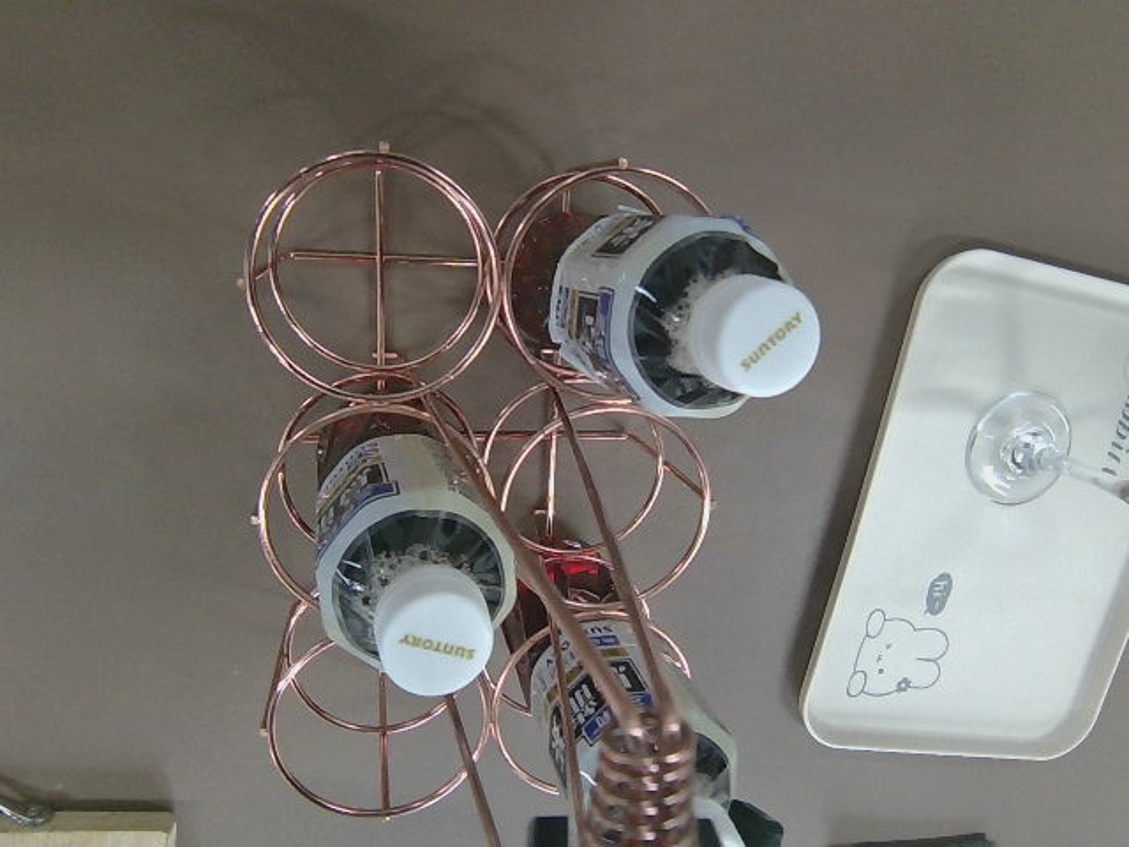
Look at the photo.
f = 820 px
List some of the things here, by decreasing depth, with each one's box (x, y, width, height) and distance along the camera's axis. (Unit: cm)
- white tray: [801, 249, 328, 510]; 51.6 cm
- clear wine glass: [965, 392, 164, 113]; 48.9 cm
- copper wire bottle rack: [242, 145, 471, 700]; 43.8 cm
- bottle with white cap: [316, 413, 199, 282]; 26.2 cm
- bottle with white cap: [512, 212, 308, 206]; 25.6 cm

